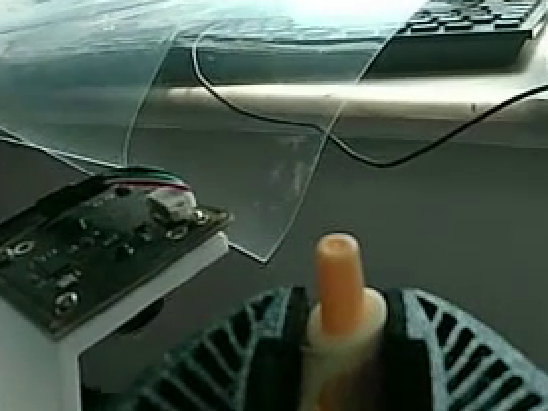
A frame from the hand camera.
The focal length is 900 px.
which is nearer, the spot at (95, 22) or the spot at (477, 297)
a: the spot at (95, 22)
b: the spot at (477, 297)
b
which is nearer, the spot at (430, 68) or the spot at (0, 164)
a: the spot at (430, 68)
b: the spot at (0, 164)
a
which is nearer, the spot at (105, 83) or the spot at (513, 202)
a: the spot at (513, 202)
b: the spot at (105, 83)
a
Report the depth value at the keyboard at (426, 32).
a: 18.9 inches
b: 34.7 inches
a
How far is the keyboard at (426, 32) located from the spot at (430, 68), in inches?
0.8 inches
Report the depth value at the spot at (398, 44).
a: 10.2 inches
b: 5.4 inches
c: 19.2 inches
c
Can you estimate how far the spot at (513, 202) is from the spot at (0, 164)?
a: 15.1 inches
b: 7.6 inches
a
